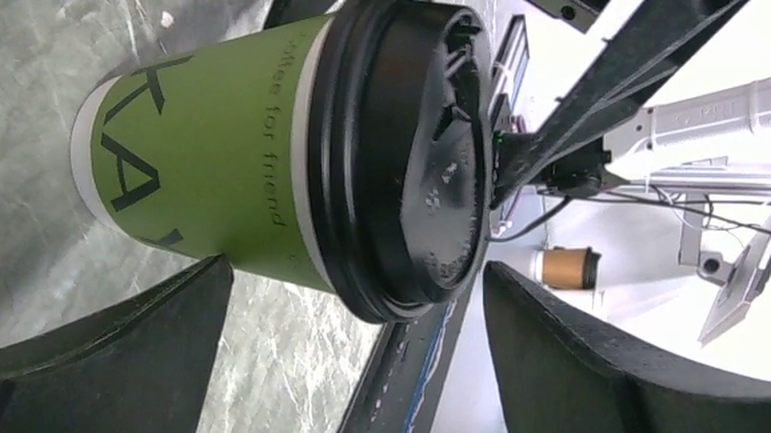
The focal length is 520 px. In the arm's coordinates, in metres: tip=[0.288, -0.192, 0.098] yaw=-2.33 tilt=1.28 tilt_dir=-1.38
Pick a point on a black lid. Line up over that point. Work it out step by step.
Black lid: pixel (400, 131)
Going straight down, the gripper lands at: (353, 270)
Gap right in the picture ≈ -0.032 m (as if seen from straight overhead; perspective puts the point's pixel right of the landing spot)
Gap up in the picture ≈ 0.033 m
Picture right, in the arm's axes = (cos(yaw), sin(yaw)) = (cos(-2.33), sin(-2.33)) = (-0.688, -0.725)
Picture up, in the arm's axes = (-sin(yaw), cos(yaw)) = (0.725, -0.688)
Move = gap right × picture right + gap up × picture up = -0.032 × (-0.688, -0.725) + 0.033 × (0.725, -0.688) = (0.046, 0.000) m
Goal = tip + move = (0.288, -0.192) + (0.046, 0.000) = (0.334, -0.192) m
Distance to move = √(0.046² + 0.000²) = 0.046 m
Already lined up (within 0.02 m)? 0.046 ≥ 0.02, so no
